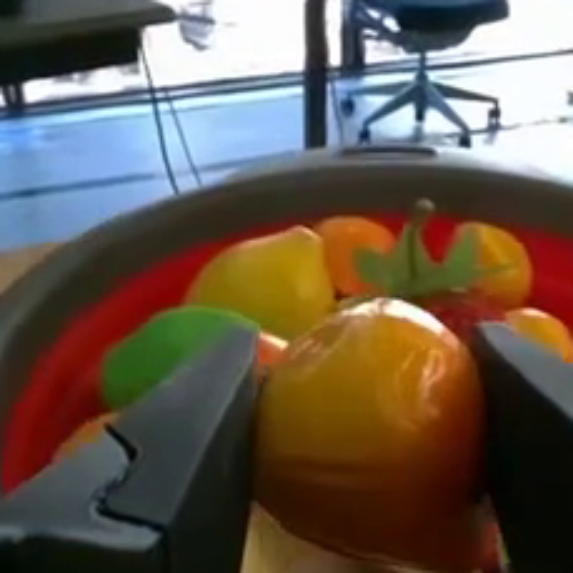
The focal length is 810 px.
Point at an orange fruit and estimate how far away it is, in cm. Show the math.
Position in the image: (369, 414)
Opposite edges: (370, 301), (370, 556)
Apparent size = 556 - 301 = 255 px
Real size ~ 2.9 cm
Depth = focal length * real size / apparent size = 810 * 2.9 / 255 = 9.2 cm
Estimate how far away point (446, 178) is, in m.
0.26
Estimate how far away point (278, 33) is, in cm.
370.5
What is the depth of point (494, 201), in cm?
25.8
